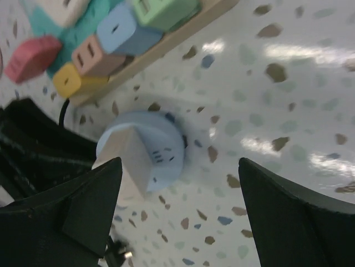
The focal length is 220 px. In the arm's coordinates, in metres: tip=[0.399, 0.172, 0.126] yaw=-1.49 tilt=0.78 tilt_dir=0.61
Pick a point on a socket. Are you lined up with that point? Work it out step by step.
Socket: at (188, 30)
Where the gripper would land if lowered vertically: (224, 132)
Offset right in the picture ≈ -0.036 m
Offset up in the picture ≈ 0.106 m
Picture right, in the arm's axes = (cos(yaw), sin(yaw)) = (cos(-1.49), sin(-1.49)) = (0.081, -0.997)
Picture up, in the arm's axes = (-sin(yaw), cos(yaw)) = (0.997, 0.081)
Move = offset right * picture right + offset up * picture up = -0.036 * (0.081, -0.997) + 0.106 * (0.997, 0.081) = (0.103, 0.044) m
New position = tip + move = (0.399, 0.172) + (0.103, 0.044) = (0.502, 0.216) m
Length of the move = sqrt(0.103^2 + 0.044^2) = 0.112 m
Lined up (within 0.02 m)? 0.112 >= 0.02, so no
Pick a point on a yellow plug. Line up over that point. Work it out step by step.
Yellow plug: at (70, 82)
Where the gripper would land if lowered vertically: (224, 132)
Offset right in the picture ≈ -0.148 m
Offset up in the picture ≈ 0.056 m
Picture right, in the arm's axes = (cos(yaw), sin(yaw)) = (cos(-1.49), sin(-1.49)) = (0.081, -0.997)
Picture up, in the arm's axes = (-sin(yaw), cos(yaw)) = (0.997, 0.081)
Move = offset right * picture right + offset up * picture up = -0.148 * (0.081, -0.997) + 0.056 * (0.997, 0.081) = (0.044, 0.152) m
New position = tip + move = (0.399, 0.172) + (0.044, 0.152) = (0.443, 0.324) m
Length of the move = sqrt(0.044^2 + 0.152^2) = 0.158 m
Lined up to begin with (within 0.02 m)? 0.158 >= 0.02, so no
